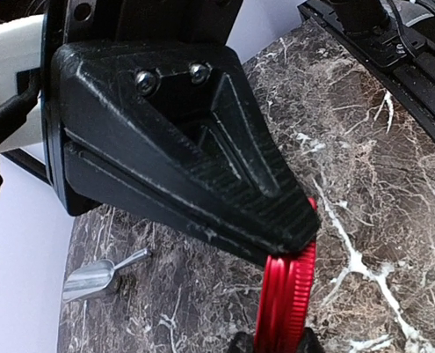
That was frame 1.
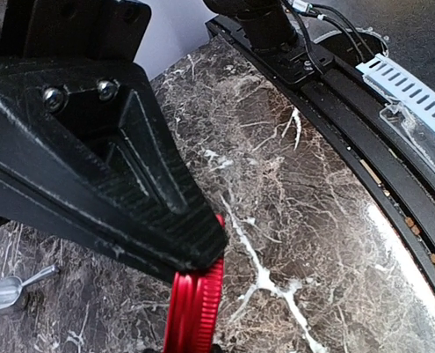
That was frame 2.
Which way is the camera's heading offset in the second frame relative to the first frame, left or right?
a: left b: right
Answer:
b: right
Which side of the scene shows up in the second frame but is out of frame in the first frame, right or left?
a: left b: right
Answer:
b: right
